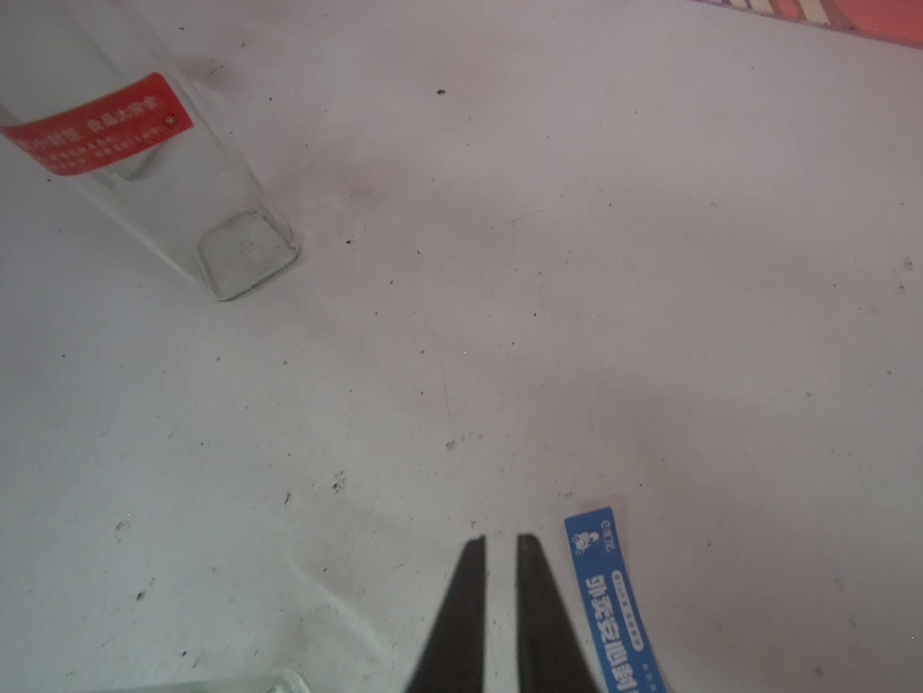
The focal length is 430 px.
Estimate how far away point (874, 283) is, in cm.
23.5
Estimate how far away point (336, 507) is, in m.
0.198
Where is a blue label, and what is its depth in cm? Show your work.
Position in the image: (610, 598)
Edge pixels: (587, 619), (636, 604)
Span in pixels = √((636 − 587)² + (619 − 604)²) = 51 px
Physical span ≈ 2.1 cm
Distance = focal length × physical span / span in pixels = 430 × 2.1 / 51 = 17.7 cm
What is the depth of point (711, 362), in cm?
22.0
